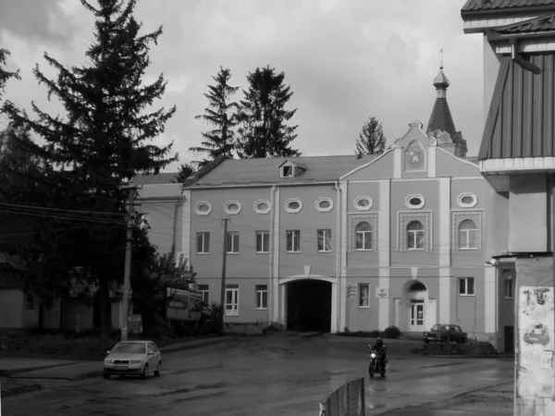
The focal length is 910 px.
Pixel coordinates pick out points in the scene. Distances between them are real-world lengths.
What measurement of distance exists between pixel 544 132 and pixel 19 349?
36.1 metres

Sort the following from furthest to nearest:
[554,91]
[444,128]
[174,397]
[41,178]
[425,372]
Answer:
1. [444,128]
2. [41,178]
3. [425,372]
4. [174,397]
5. [554,91]

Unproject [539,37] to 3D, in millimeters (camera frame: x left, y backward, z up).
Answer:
(-4409, -15258, 2869)

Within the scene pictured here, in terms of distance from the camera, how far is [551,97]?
586 inches

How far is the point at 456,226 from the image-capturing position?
59156 millimetres

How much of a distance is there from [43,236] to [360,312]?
23589mm

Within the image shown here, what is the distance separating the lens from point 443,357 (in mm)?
48031

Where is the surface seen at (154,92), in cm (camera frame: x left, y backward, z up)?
(649, -4772, 605)

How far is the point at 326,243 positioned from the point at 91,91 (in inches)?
879

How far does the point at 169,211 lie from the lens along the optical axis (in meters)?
66.4

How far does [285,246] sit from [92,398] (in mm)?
37399

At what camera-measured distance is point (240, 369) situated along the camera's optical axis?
3906cm

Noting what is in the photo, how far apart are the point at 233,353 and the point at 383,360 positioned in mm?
15426

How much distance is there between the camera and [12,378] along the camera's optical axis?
32.0 metres

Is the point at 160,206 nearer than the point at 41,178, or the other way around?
the point at 41,178

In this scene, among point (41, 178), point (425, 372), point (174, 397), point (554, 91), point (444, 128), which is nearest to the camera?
point (554, 91)

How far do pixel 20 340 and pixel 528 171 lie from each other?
3805 centimetres

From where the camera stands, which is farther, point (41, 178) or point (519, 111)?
point (41, 178)

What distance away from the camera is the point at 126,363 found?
33125 millimetres

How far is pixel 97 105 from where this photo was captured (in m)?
46.9

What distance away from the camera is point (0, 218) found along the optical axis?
1972 inches

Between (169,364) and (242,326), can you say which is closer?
(169,364)

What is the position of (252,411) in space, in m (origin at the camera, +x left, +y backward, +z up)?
(0.63, -23.16, -5.20)
